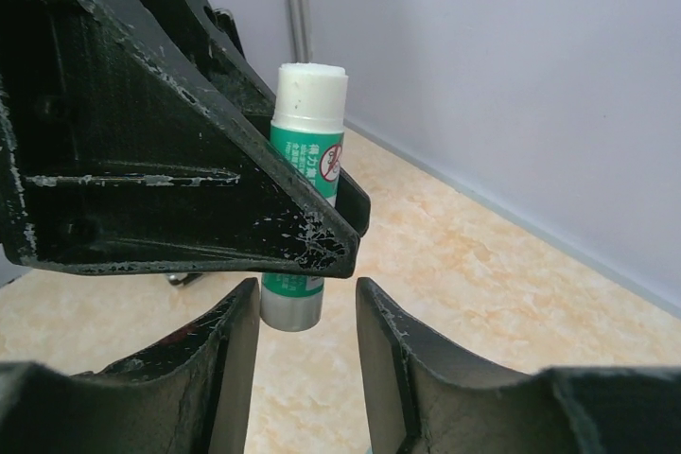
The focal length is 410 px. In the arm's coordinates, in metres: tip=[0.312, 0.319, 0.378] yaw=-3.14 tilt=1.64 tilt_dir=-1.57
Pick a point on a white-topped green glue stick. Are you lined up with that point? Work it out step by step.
White-topped green glue stick: pixel (311, 85)
Where the gripper would land if lowered straight down: (308, 286)
Offset right in the picture ≈ 0.006 m
Offset up in the picture ≈ 0.003 m
Picture right, in the arm's axes = (cos(yaw), sin(yaw)) = (cos(-3.14), sin(-3.14)) = (-1.000, -0.002)
Picture up, in the arm's axes = (-sin(yaw), cos(yaw)) = (0.002, -1.000)
Move = offset right · picture right + offset up · picture up = 0.006 · (-1.000, -0.002) + 0.003 · (0.002, -1.000) = (-0.006, -0.003) m
Goal = tip + move = (0.312, 0.319) + (-0.006, -0.003) = (0.306, 0.316) m
Length of the move = √((-0.006)² + (-0.003)²) = 0.007 m
Lined up (within 0.02 m)? 0.007 < 0.02, so yes
